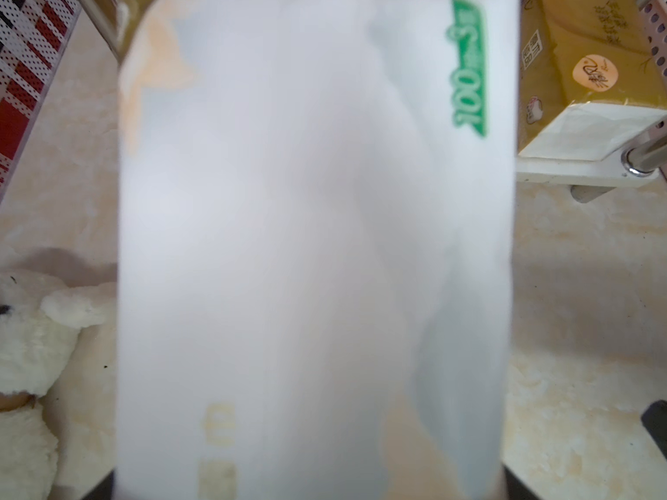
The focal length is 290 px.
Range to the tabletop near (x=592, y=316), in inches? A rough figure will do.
14

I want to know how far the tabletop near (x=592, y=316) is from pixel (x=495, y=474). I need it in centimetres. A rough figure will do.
37

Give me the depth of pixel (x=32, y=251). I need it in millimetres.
310

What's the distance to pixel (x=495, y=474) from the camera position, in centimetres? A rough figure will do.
6

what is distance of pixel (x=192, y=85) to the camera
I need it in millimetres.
53

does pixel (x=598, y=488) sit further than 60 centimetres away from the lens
No.

